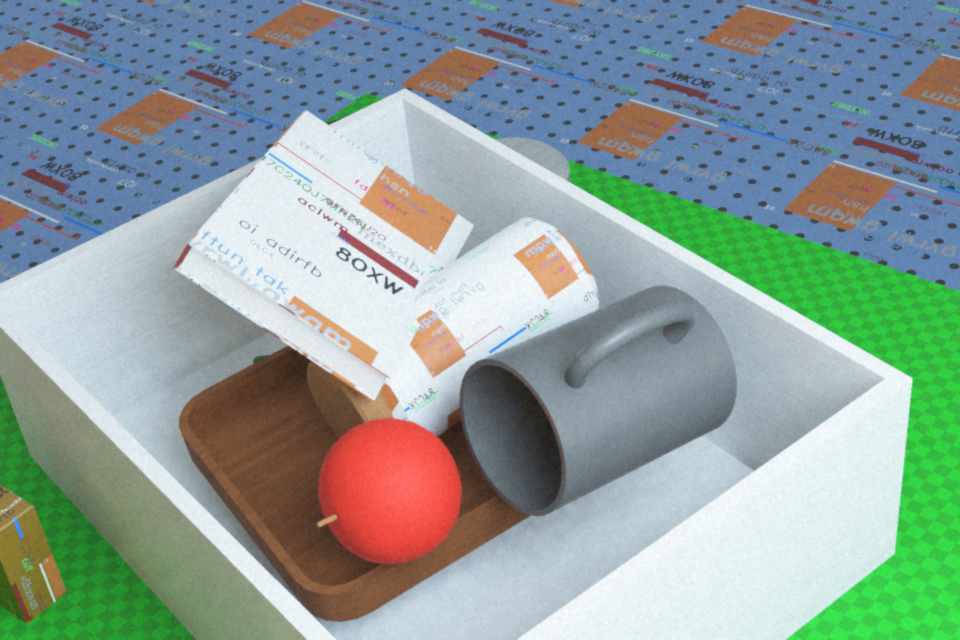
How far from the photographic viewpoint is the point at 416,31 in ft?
9.583

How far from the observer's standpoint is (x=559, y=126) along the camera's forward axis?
261.4cm

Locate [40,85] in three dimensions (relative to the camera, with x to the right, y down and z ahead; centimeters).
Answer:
(-80.8, -43.1, 289.4)

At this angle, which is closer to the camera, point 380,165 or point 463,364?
point 463,364

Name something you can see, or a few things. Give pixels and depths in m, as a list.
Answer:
- book (327, 252): 0.816 m

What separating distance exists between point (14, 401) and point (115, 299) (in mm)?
81

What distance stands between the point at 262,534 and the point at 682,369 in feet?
0.746

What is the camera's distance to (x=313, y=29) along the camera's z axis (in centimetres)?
296.6

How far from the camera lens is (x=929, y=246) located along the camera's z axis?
2.264m

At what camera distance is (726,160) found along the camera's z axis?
8.161 ft

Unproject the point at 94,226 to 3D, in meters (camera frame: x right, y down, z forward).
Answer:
(-0.615, -0.149, 2.509)

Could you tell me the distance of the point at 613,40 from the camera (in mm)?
2824

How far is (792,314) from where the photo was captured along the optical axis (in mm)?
787

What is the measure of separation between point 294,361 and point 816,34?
6.771 ft

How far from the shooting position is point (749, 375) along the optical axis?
83.0 centimetres

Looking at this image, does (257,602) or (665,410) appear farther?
(665,410)

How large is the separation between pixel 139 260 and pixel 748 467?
14.50 inches

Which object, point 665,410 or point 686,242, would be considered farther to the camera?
point 686,242
